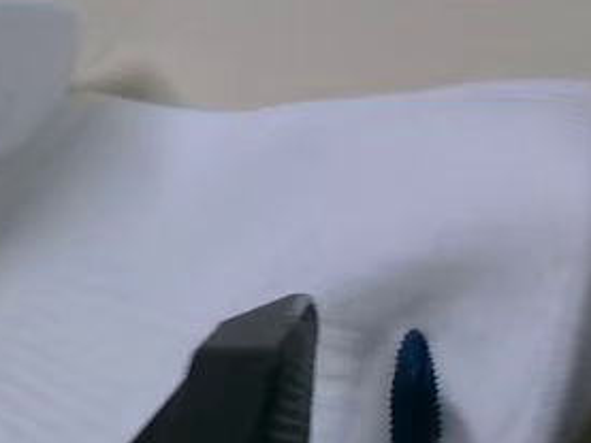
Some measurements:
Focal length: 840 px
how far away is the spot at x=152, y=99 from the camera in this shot The depth of the spot at x=152, y=99 is 194mm.
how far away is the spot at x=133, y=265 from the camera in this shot The depth of the spot at x=133, y=265 is 146mm.
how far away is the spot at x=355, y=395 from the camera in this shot The depth of the spot at x=355, y=395 is 102mm.
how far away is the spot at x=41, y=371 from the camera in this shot The depth of the spot at x=41, y=371 is 142mm.
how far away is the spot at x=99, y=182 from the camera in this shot The depth of the spot at x=99, y=182 is 164mm.
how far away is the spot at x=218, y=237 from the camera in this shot The depth of the spot at x=218, y=237 is 139mm.
